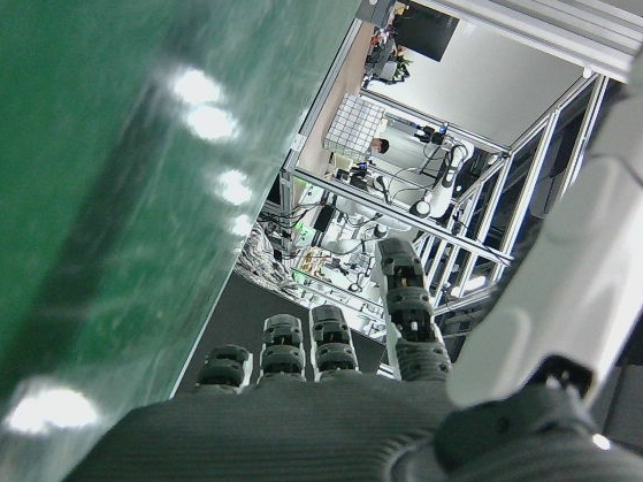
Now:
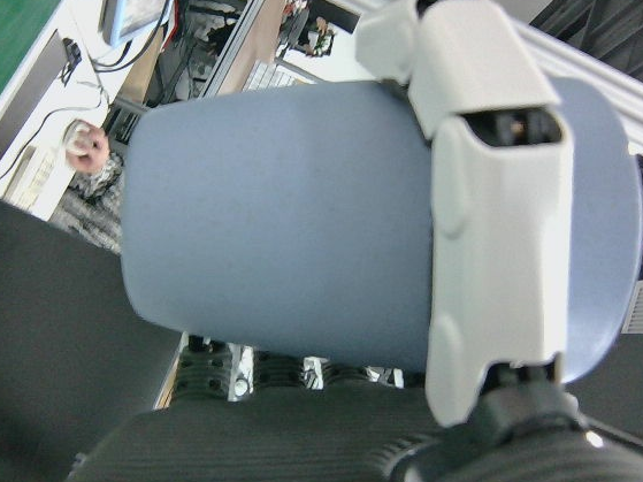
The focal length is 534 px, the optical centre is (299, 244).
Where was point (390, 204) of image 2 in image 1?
out of view
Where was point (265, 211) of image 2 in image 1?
out of view
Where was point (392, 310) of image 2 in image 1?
out of view
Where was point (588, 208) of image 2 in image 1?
out of view
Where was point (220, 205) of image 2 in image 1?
out of view
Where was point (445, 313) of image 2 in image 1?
moved
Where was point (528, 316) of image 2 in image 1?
moved
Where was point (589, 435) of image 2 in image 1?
on the gripper
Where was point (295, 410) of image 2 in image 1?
on the gripper
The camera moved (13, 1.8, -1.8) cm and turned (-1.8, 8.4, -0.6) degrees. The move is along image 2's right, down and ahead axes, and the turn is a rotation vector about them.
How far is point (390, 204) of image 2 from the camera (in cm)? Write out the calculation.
Match in image 1: out of view, so can't triangulate
Depth ≈ 10.3 cm
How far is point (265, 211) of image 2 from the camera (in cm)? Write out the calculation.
Match in image 1: out of view, so can't triangulate
Depth ≈ 10.5 cm
